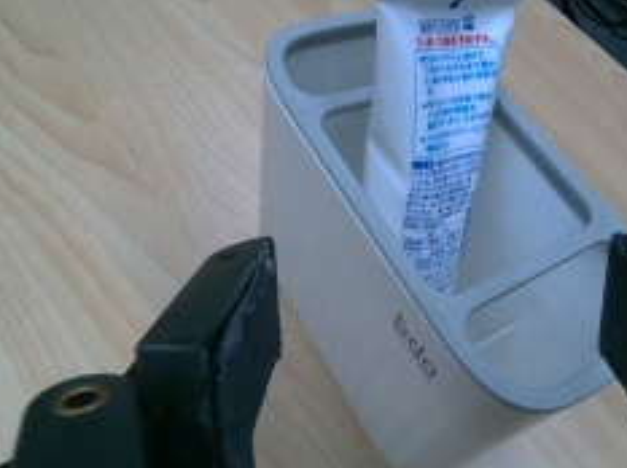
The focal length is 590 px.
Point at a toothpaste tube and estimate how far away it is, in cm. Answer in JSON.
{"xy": [439, 25], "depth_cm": 17.4}
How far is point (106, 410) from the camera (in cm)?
6.1
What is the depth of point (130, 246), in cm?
26.6
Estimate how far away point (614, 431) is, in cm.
27.2
